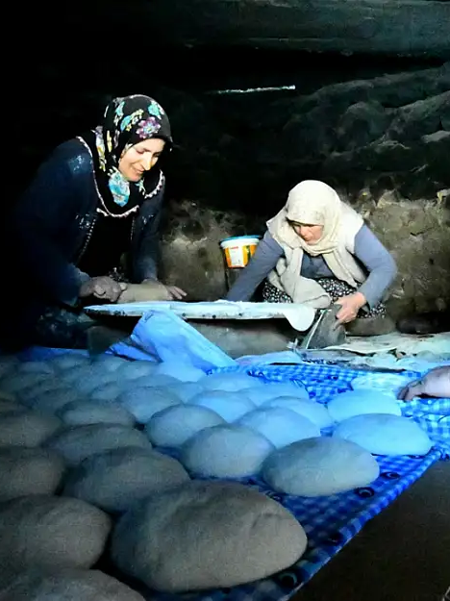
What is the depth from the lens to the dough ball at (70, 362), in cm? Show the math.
Opposite edges: (51, 366), (90, 356)
Actual span across the line of sight ≈ 12.8 cm
Span in pixels = sqrt((90 - 51)^2 + (366 - 356)^2) = 40 px
Focal length ≈ 550 px
Depth = focal length * actual span / span in pixels = 550 * 12.8 / 40 = 176.0 cm
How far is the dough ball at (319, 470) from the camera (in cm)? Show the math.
Opposite edges: (263, 479), (375, 457)
Actual span across the line of sight ≈ 20.4 cm
Span in pixels = sqrt((375 - 263)^2 + (479 - 457)^2) = 114 px
Depth = focal length * actual span / span in pixels = 550 * 20.4 / 114 = 98.4 cm
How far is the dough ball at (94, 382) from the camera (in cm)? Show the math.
Opposite edges: (73, 388), (115, 372)
Actual span across the line of sight ≈ 12.1 cm
Span in pixels = sqrt((115 - 73)^2 + (388 - 372)^2) = 45 px
Depth = focal length * actual span / span in pixels = 550 * 12.1 / 45 = 147.9 cm
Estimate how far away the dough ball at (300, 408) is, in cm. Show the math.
Opposite edges: (271, 399), (333, 423)
Actual span across the line of sight ≈ 15.7 cm
Span in pixels = sqrt((333 - 271)^2 + (423 - 399)^2) = 66 px
Depth = focal length * actual span / span in pixels = 550 * 15.7 / 66 = 130.8 cm
